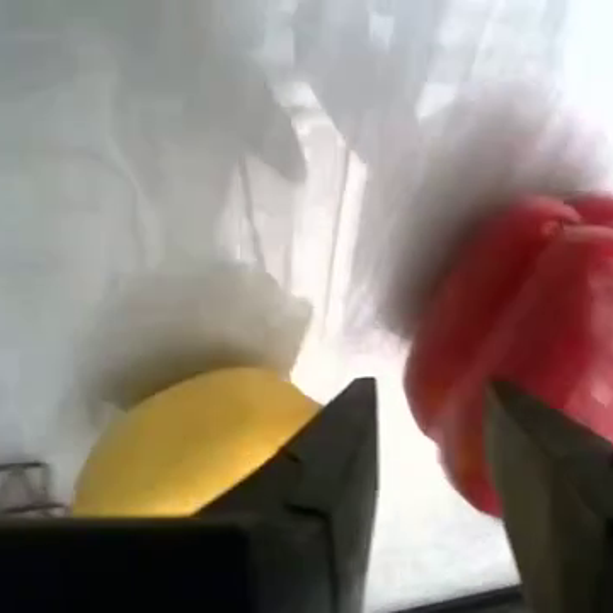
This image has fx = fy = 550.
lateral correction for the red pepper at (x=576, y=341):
3 centimeters to the right
